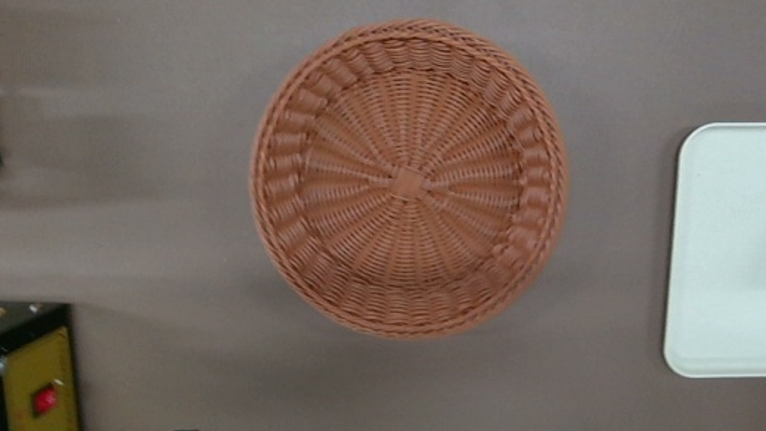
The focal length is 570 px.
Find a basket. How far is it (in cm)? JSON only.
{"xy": [409, 160], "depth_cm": 56.0}
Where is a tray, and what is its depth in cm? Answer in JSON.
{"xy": [750, 309], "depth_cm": 59.8}
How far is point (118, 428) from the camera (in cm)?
63.6
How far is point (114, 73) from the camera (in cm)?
56.1
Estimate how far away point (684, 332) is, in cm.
60.4
